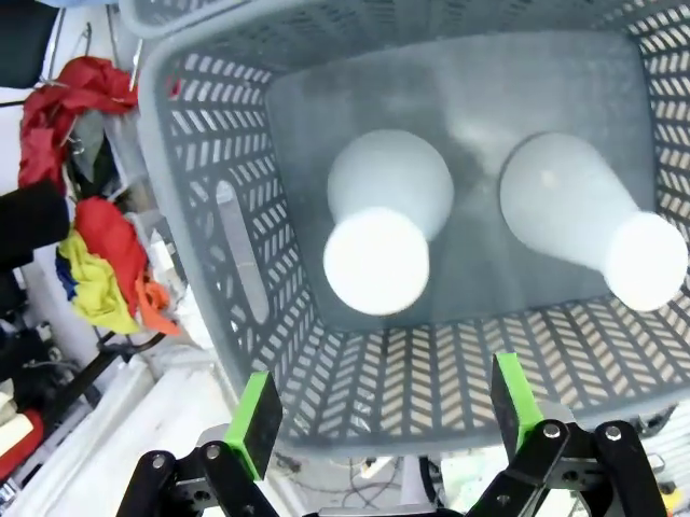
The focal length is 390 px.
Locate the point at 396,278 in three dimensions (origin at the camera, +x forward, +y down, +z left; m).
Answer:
(0.140, 0.005, -0.017)

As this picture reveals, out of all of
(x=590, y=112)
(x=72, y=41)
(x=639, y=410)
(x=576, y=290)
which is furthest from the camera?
(x=72, y=41)

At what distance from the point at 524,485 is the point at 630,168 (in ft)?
0.844

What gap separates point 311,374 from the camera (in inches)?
10.19

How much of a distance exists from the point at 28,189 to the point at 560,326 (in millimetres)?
1365

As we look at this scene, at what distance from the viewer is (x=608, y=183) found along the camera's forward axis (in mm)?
167

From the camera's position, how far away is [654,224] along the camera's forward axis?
118 mm

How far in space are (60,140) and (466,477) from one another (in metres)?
1.486

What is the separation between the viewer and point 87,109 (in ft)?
3.385

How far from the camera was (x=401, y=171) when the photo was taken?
0.214m

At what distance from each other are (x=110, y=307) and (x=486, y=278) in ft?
4.174

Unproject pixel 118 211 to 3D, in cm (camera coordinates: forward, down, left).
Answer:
(113.9, -17.7, 76.2)

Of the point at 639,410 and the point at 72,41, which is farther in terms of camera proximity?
the point at 72,41

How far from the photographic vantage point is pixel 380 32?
7.62 inches

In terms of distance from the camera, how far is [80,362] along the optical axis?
68.29 inches

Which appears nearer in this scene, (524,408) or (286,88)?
(524,408)

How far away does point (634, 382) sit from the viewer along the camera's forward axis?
0.582 ft

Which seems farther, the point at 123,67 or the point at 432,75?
the point at 123,67

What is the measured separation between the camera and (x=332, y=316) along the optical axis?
31.1 centimetres

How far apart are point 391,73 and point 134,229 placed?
118.1 centimetres

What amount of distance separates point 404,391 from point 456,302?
8.9cm

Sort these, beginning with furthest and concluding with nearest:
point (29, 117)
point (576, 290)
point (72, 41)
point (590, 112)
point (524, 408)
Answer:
point (72, 41)
point (29, 117)
point (576, 290)
point (590, 112)
point (524, 408)

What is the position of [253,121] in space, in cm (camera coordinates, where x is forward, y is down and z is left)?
(23.9, -9.4, 6.1)
